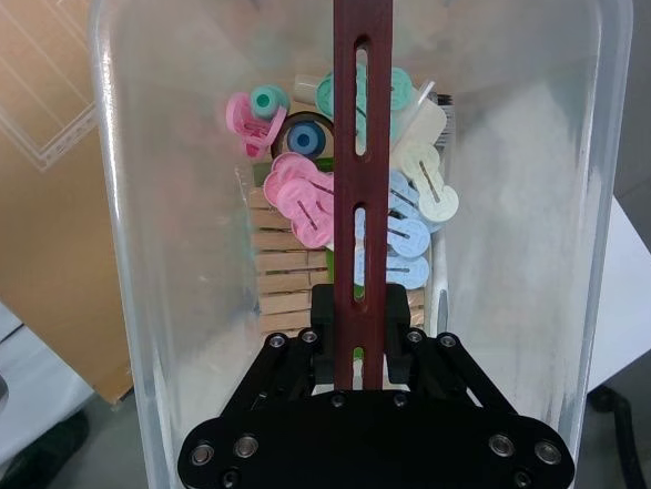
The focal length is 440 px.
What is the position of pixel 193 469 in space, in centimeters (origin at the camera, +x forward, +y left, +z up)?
(10.3, 3.2, -5.4)

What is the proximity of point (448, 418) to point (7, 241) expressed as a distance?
19.01 inches

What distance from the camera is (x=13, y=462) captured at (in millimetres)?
945

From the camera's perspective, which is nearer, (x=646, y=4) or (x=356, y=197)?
(x=356, y=197)

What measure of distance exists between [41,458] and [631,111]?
1.53 meters

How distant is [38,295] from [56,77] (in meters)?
0.22

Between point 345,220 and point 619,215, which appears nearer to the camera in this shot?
point 345,220

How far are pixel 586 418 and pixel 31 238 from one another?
1281 millimetres

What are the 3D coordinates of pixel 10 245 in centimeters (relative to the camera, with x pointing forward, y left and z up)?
(43.9, 31.9, -0.1)

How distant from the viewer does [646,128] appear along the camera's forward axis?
971 mm

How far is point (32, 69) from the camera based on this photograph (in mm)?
405

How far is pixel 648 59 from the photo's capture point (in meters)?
0.93

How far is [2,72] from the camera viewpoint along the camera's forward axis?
40.4 centimetres

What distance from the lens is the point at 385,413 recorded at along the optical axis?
0.12 m

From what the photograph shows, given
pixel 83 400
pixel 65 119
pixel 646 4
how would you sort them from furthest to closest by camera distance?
pixel 646 4, pixel 83 400, pixel 65 119

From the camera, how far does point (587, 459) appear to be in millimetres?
1143

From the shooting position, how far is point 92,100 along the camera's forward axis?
412 millimetres

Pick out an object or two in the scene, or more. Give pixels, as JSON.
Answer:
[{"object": "slotted rod", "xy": [363, 119]}]
